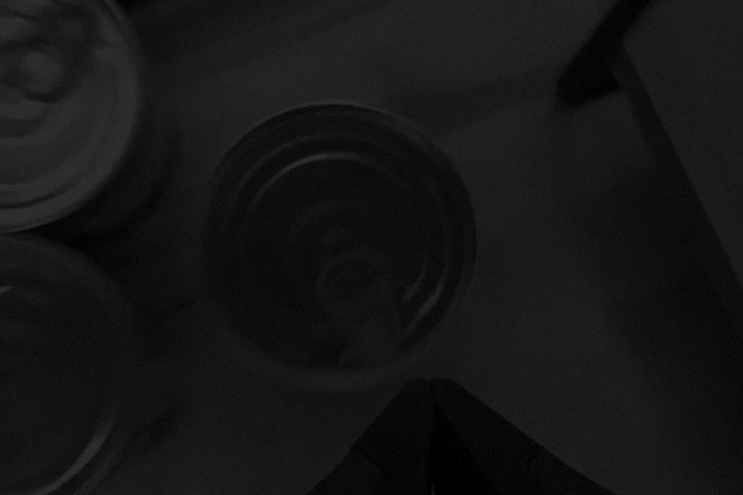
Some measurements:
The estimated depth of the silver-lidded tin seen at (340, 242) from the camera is 16.0 centimetres.
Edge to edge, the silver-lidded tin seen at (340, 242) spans 7.7 centimetres.
